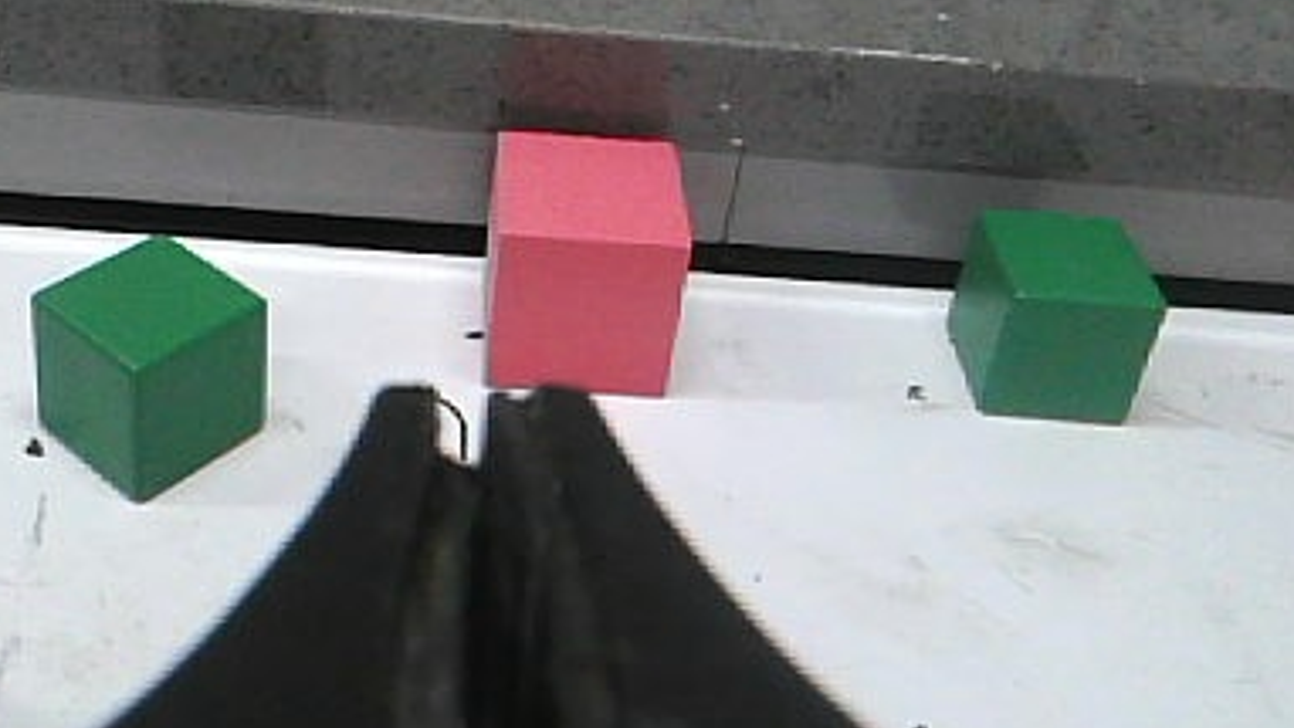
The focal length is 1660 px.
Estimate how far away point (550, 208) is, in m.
0.509
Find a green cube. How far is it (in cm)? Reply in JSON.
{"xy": [147, 340], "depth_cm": 45.6}
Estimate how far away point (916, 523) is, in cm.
49.2
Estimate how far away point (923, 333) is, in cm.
57.1
